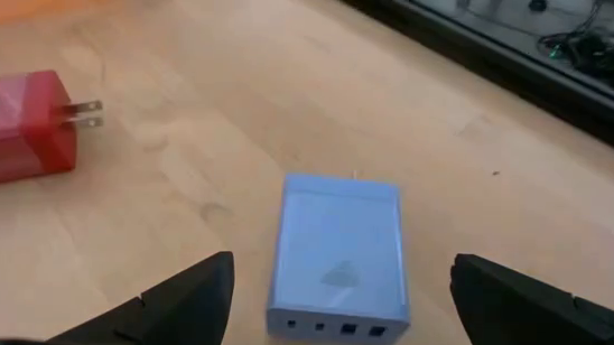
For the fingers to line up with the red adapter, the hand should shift 13.8 centimetres left.
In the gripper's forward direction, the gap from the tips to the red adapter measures 6.4 centimetres.
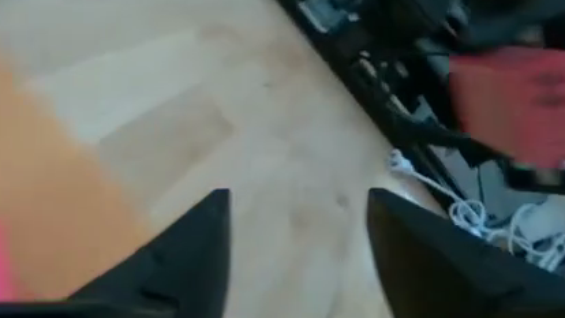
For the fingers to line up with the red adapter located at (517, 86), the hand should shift 11.4 centimetres right.
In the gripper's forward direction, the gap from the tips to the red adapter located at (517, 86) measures 10.7 centimetres.
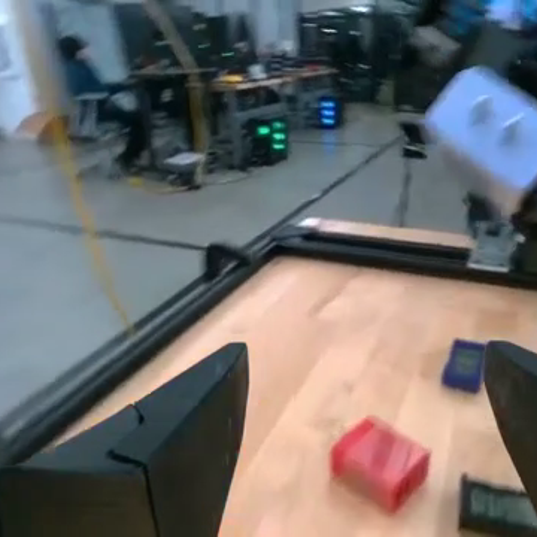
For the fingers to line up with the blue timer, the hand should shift 11.5 centimetres right.
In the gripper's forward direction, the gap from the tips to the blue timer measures 28.1 centimetres.
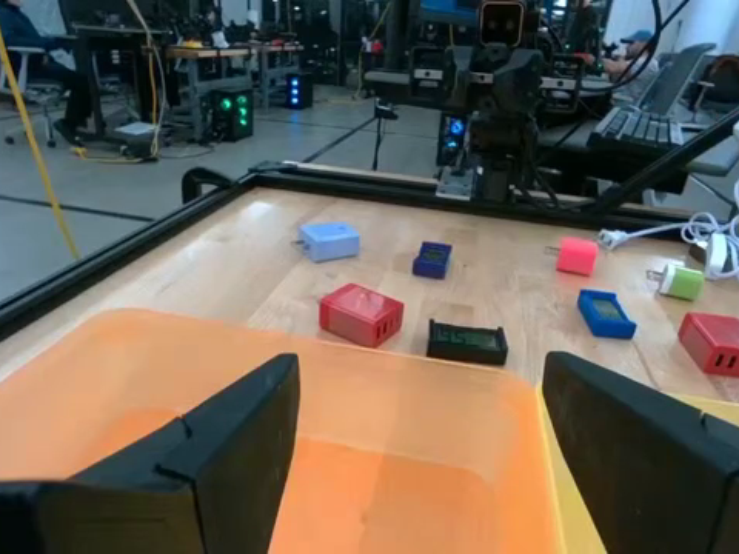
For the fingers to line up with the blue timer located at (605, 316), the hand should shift 19.7 centimetres right.
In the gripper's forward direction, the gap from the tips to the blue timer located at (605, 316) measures 31.5 centimetres.
